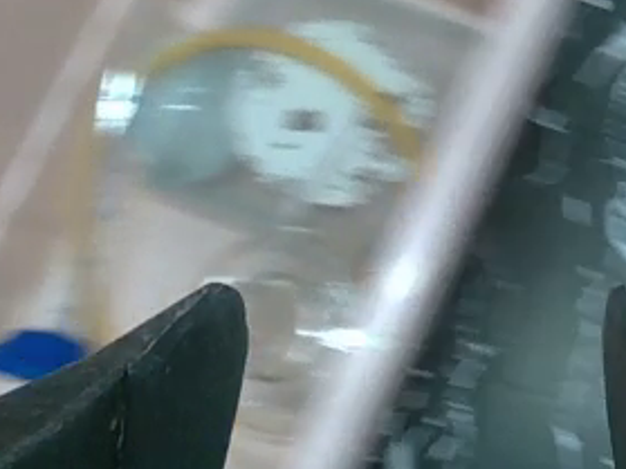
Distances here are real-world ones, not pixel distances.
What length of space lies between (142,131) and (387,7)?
11.8cm

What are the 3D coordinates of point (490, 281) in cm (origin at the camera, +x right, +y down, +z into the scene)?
(7.4, 2.0, 40.0)

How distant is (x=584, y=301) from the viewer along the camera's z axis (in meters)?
0.387

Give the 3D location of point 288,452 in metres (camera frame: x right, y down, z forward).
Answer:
(-0.008, 0.088, 0.406)

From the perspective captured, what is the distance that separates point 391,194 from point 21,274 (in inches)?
6.41

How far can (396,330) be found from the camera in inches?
10.32

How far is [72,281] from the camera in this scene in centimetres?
44.4

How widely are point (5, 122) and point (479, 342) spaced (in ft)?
0.683

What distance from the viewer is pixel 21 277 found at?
0.440 metres

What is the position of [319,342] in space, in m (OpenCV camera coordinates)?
(0.004, 0.044, 0.403)

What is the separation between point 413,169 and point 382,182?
0.56 inches

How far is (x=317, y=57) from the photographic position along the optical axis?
0.411 m

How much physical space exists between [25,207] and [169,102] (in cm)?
7.4

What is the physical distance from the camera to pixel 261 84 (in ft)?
1.378

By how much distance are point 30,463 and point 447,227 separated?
0.626 feet

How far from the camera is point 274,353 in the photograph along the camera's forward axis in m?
0.411

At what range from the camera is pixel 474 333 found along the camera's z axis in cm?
39.8

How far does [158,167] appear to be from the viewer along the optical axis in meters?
0.430
